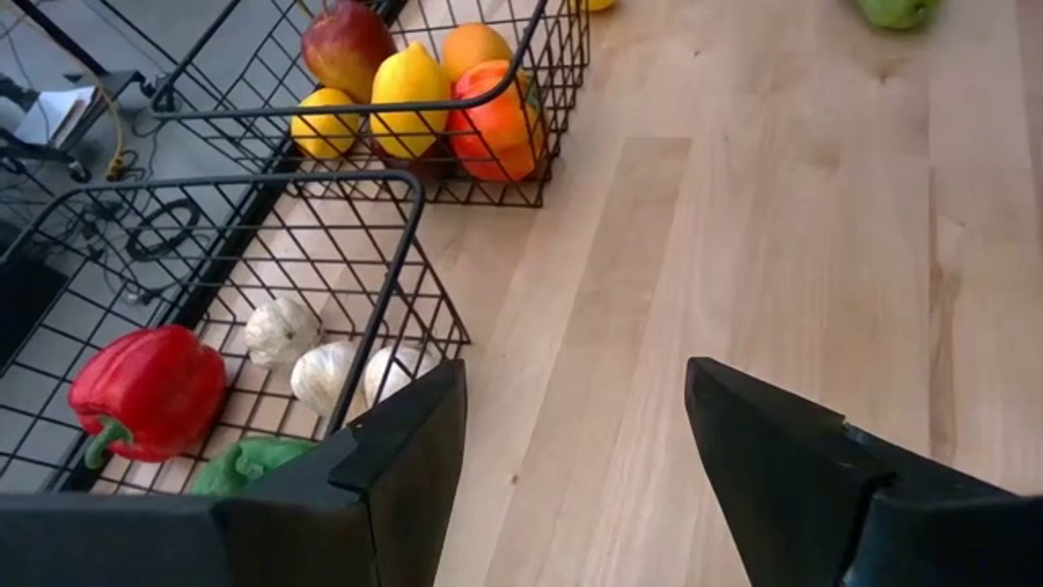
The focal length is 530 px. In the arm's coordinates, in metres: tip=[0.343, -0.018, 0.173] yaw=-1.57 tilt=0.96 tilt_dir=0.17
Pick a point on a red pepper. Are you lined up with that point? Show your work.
Red pepper: at (149, 392)
Where the gripper would land if it went straight down: (636, 538)
Offset right in the image ≈ -0.277 m
Offset up in the image ≈ 0.084 m
Image right, in the arm's axes = (cos(yaw), sin(yaw)) = (cos(-1.57), sin(-1.57)) = (0.001, -1.000)
Image up, in the arm's axes = (-sin(yaw), cos(yaw)) = (1.000, 0.001)
Move = offset right × image right + offset up × image up = -0.277 × (0.001, -1.000) + 0.084 × (1.000, 0.001) = (0.084, 0.277) m
New position = tip + move = (0.343, -0.018) + (0.084, 0.277) = (0.427, 0.259) m
Distance to move = √(0.084² + 0.277²) = 0.289 m
Lined up (within 0.02 m)? 0.289 ≥ 0.02, so no
